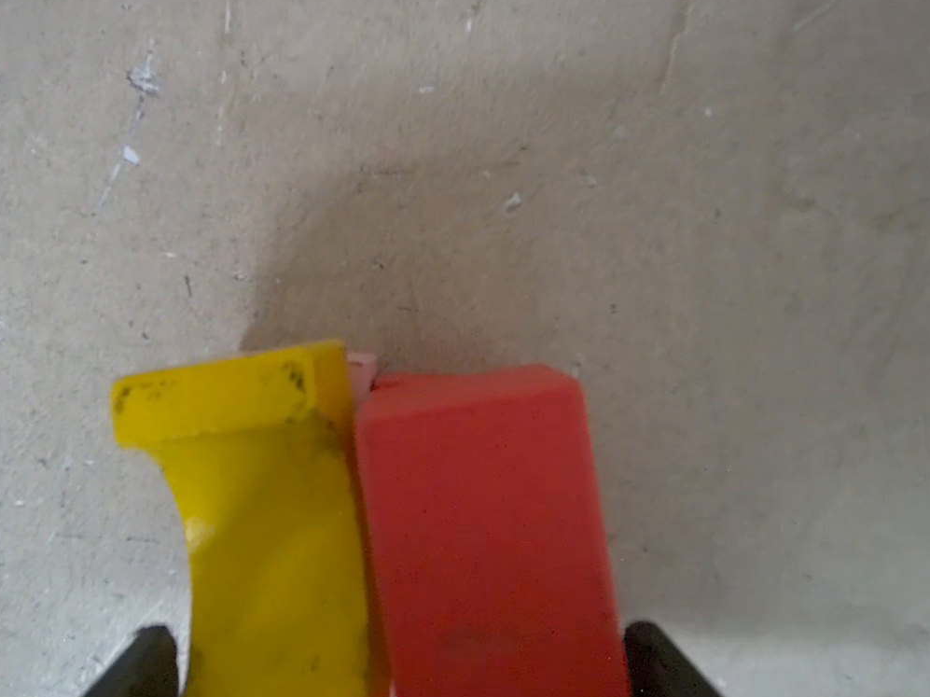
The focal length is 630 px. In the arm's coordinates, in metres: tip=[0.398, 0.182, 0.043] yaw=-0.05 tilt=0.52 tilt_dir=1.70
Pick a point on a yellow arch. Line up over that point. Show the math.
Yellow arch: pixel (275, 621)
Spot straight below the gripper: (388, 665)
Gap right in the picture ≈ -0.015 m
Gap up in the picture ≈ 0.008 m
Picture right, in the arm's axes = (cos(yaw), sin(yaw)) = (cos(-0.05), sin(-0.05)) = (0.999, -0.050)
Picture up, in the arm's axes = (-sin(yaw), cos(yaw)) = (0.050, 0.999)
Move = gap right × picture right + gap up × picture up = -0.015 × (0.999, -0.050) + 0.008 × (0.050, 0.999) = (-0.015, 0.009) m
Target = tip + move = (0.398, 0.182) + (-0.015, 0.009) = (0.383, 0.191) m
Length of the move = √((-0.015)² + 0.009²) = 0.017 m
Lined up before moving (within 0.02 m)? 0.017 < 0.02, so yes
